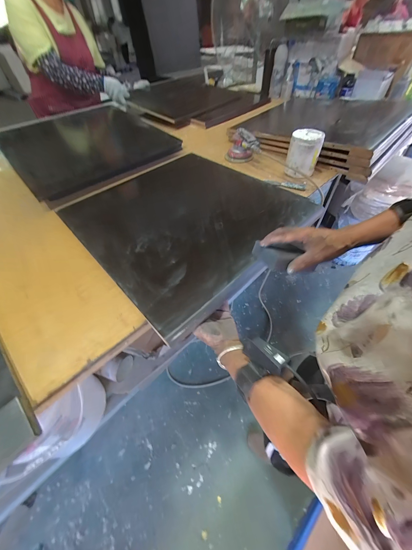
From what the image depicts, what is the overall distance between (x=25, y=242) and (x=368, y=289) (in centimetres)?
76.6

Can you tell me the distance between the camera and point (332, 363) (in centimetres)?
17.8

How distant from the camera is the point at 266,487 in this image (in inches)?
31.48

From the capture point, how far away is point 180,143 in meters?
0.872

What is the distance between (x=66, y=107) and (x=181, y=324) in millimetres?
1490

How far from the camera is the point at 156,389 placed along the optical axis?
3.341ft

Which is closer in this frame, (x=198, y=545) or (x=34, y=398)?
(x=34, y=398)

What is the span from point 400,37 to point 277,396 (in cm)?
179.5

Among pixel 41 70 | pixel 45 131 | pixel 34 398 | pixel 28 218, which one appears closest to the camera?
pixel 34 398

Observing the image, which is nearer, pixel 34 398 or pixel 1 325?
pixel 34 398

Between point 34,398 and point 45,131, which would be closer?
point 34,398

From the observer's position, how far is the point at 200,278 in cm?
45.5

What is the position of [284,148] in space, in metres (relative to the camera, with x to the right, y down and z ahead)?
(0.297, -0.481, 0.798)

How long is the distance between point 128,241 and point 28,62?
1.214 m

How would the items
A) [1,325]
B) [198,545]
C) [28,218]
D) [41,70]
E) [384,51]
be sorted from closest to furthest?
[1,325] < [28,218] < [198,545] < [41,70] < [384,51]

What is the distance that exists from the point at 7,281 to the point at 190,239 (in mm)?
445

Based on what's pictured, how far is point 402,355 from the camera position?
14.7 centimetres

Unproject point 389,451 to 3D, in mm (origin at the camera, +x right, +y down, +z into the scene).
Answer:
(100, 96, 115)

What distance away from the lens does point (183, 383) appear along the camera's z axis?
3.386ft

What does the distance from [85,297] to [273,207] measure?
543mm

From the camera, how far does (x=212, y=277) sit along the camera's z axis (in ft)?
1.492

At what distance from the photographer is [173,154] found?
34.62 inches

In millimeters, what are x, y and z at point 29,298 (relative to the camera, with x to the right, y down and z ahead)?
(-391, 51, 465)
